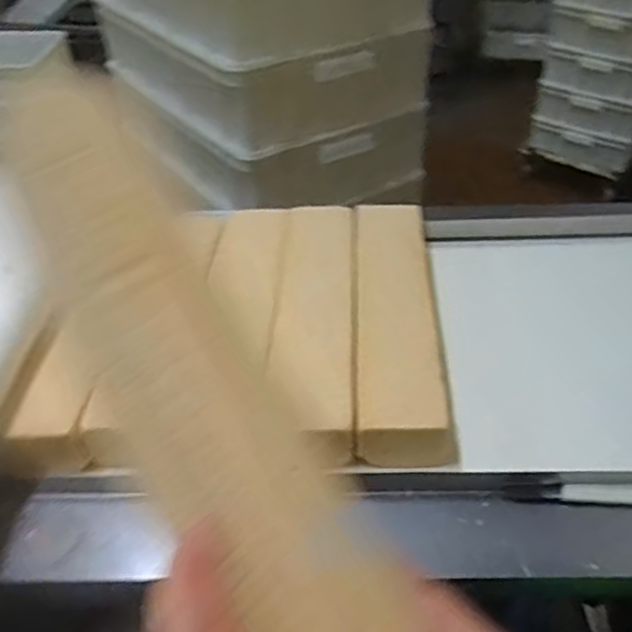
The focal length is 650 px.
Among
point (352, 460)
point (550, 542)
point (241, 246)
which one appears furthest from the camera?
point (241, 246)

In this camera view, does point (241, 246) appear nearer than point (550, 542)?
No

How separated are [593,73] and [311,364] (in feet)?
7.052

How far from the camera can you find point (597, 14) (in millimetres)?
2322

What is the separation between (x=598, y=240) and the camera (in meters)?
0.837

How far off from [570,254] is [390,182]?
21.33 inches

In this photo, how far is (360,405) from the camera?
547mm

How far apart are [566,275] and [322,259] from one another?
0.393m

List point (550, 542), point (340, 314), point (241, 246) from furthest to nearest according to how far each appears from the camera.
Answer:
point (241, 246) → point (340, 314) → point (550, 542)

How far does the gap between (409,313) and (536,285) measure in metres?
0.391

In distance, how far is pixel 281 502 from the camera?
0.267m

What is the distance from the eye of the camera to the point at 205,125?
1.179 metres

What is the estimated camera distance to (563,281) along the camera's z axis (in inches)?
36.26

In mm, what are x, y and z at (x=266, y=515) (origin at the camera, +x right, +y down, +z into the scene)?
(-21, 84, 266)

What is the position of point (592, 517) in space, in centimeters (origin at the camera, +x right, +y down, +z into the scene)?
(22.4, 16.4, 50.4)

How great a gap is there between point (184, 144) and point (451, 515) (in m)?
0.952

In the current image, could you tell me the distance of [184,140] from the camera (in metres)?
1.244

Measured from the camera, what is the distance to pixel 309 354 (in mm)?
607

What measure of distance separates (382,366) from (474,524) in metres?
0.157

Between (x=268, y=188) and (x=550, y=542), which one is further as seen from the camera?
(x=268, y=188)

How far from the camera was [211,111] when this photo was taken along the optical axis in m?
1.167

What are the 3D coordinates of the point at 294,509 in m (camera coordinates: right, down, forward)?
(-0.009, 0.082, 0.267)

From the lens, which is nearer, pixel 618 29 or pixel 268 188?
pixel 268 188
